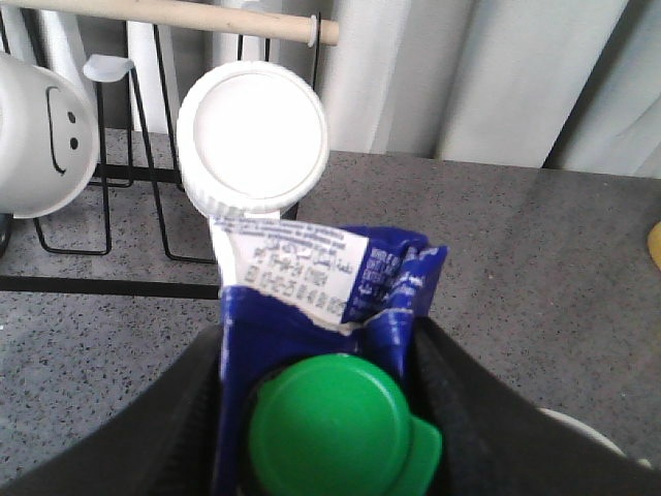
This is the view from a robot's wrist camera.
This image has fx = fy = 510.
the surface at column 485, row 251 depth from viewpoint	436 mm
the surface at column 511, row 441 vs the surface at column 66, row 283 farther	the surface at column 66, row 283
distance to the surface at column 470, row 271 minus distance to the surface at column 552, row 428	343 mm
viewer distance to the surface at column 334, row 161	510 mm
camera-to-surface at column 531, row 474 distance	62 mm
